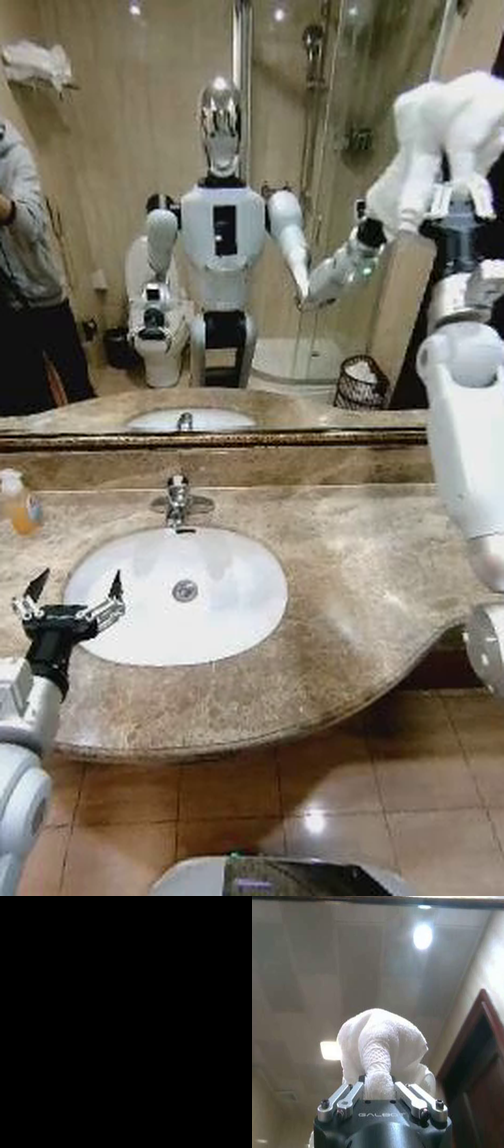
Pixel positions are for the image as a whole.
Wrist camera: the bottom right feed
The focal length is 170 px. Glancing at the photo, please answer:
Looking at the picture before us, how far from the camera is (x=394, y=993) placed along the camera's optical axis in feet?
4.183

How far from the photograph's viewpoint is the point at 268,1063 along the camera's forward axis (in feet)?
5.445

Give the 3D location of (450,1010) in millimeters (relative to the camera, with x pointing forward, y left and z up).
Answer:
(1410, -580, 71)

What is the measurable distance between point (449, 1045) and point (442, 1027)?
0.146 meters

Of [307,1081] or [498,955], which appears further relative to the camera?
[307,1081]

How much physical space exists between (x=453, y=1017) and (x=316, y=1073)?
4.599 feet

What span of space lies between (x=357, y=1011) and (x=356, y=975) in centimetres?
29.1

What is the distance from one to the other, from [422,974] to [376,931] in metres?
0.402

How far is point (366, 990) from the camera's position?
4.073 feet

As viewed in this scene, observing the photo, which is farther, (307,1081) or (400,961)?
(307,1081)

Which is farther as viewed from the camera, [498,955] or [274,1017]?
[274,1017]

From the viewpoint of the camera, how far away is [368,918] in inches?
37.78

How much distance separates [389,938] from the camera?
1.036m

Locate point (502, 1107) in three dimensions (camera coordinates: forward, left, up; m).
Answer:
(1.010, -0.712, -0.369)

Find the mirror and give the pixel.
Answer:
(276, 975)

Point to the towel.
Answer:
(381, 1045)

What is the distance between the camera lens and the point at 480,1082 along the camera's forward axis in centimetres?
118.9

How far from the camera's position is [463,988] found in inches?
49.40

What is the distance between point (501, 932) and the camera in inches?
36.95
